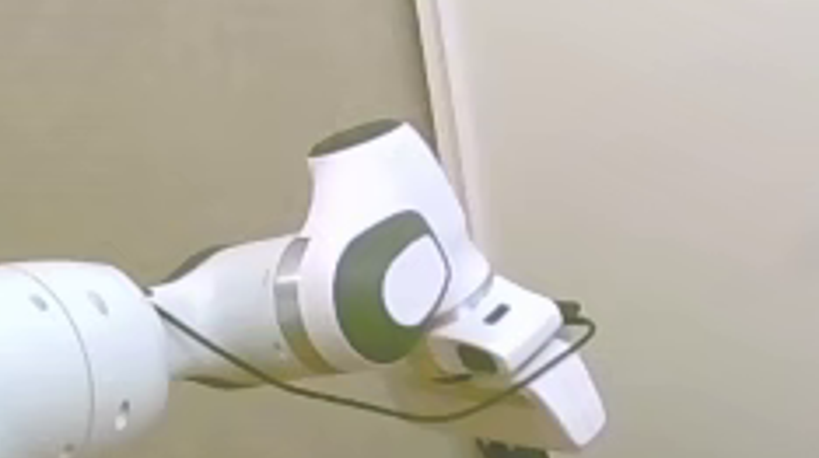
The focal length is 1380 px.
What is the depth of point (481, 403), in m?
1.00
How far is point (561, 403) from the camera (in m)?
0.94
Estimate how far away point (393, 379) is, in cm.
106.5
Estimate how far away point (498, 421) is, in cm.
100.4
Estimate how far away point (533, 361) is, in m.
0.94
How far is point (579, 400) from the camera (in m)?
0.95
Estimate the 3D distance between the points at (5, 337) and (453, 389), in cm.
44.5
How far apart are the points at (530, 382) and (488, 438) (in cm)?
12.6
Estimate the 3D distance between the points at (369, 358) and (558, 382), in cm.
14.4
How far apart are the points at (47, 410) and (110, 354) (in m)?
0.04
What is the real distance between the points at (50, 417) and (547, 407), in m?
0.38
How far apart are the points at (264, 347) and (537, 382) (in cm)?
18.2
